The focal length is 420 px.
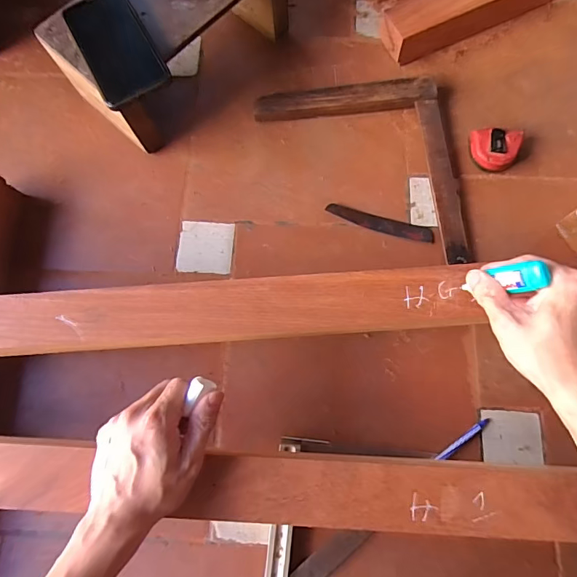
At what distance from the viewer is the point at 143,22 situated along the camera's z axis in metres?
0.502

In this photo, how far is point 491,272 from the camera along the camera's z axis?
364mm

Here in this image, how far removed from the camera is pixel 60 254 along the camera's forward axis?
55.3 centimetres

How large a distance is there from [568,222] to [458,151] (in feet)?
0.554

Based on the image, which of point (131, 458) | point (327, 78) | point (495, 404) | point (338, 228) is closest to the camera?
point (131, 458)

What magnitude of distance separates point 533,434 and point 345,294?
279 mm

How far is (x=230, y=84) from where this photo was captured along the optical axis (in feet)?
2.060

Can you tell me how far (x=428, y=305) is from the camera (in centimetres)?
41.6

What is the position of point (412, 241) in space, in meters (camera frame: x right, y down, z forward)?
(0.163, -0.061, 0.545)

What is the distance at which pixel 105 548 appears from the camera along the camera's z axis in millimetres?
319

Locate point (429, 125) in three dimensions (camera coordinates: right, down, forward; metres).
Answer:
(0.190, -0.219, 0.557)

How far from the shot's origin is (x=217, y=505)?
1.244 feet

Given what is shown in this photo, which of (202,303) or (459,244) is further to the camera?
(459,244)

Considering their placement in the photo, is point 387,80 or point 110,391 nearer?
point 110,391

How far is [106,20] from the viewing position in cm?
49.1

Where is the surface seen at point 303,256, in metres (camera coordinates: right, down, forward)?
(0.019, -0.042, 0.549)

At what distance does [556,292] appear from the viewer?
0.316 m

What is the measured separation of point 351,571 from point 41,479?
0.320 meters

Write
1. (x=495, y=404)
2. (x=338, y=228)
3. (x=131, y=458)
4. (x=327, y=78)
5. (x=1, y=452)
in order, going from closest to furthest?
(x=131, y=458) < (x=1, y=452) < (x=495, y=404) < (x=338, y=228) < (x=327, y=78)

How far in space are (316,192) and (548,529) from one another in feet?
1.436

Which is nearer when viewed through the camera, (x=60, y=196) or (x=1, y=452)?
(x=1, y=452)

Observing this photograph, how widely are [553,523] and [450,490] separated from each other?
3.64 inches

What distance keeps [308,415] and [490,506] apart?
0.202 meters
